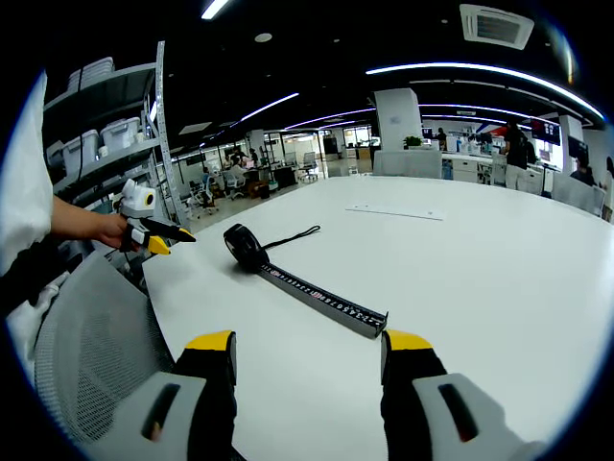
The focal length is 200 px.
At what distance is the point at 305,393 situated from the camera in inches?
6.03

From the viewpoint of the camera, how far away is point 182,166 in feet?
15.98

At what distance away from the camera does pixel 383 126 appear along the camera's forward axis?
14.371 ft

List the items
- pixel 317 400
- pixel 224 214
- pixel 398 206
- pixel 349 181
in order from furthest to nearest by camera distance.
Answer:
pixel 224 214 → pixel 349 181 → pixel 398 206 → pixel 317 400

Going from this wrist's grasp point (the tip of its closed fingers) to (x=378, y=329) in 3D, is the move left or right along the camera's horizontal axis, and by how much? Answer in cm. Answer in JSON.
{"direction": "right", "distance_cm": 7.1}

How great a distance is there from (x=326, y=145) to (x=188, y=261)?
562.3cm

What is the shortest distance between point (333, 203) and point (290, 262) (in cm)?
39.0

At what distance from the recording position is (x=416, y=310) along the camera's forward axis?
221 mm

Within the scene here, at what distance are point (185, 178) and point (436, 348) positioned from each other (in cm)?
639.2

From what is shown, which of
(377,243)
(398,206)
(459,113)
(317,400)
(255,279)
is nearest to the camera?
(317,400)

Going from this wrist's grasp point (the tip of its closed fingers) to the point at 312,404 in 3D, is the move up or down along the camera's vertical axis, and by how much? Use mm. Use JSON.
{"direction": "down", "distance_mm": 91}

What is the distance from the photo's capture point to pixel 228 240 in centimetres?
35.9

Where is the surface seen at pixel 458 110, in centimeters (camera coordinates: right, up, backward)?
(462.7, 399.8, -411.3)

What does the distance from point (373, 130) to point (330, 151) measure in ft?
4.58

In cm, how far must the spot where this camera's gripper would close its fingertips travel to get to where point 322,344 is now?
10.2

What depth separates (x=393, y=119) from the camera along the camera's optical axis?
416.5cm

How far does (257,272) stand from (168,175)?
97.6 cm

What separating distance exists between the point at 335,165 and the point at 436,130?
11.754 ft

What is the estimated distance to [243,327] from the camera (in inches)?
9.75

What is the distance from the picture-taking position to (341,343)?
0.20 metres

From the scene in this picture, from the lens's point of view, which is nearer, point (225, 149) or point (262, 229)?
point (262, 229)

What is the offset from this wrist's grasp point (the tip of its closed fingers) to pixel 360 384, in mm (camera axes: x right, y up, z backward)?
(43, -78, -27)

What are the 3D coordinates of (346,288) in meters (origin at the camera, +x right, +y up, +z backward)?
(0.054, -0.074, -0.292)

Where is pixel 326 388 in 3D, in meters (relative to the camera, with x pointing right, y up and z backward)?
(0.016, -0.144, -0.155)

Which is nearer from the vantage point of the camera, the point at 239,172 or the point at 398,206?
the point at 398,206

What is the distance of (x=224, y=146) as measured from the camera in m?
5.31

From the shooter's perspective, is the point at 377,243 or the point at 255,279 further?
the point at 377,243
